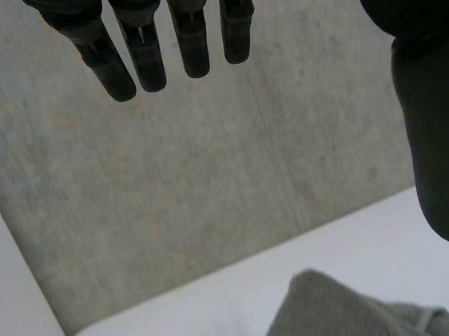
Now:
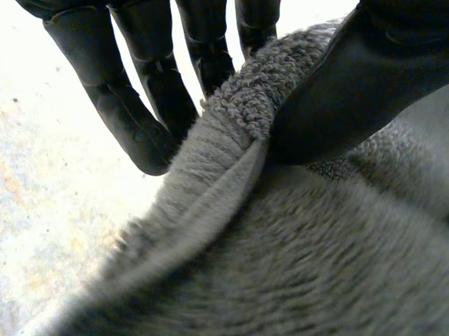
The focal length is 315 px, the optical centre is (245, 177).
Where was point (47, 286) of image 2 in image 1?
[73, 130]
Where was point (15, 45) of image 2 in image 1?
out of view
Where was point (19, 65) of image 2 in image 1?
out of view
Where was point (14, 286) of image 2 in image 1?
[45, 124]
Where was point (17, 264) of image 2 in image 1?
[48, 104]
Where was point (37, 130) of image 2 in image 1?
out of view
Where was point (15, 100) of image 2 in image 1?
out of view
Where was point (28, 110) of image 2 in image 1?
out of view
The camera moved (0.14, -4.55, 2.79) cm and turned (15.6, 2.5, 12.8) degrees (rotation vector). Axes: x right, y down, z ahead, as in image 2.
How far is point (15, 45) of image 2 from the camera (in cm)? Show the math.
Match in image 1: out of view, so can't triangulate
Depth: about 62.9 cm
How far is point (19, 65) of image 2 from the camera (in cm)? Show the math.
Match in image 1: out of view, so can't triangulate
Depth: about 62.4 cm
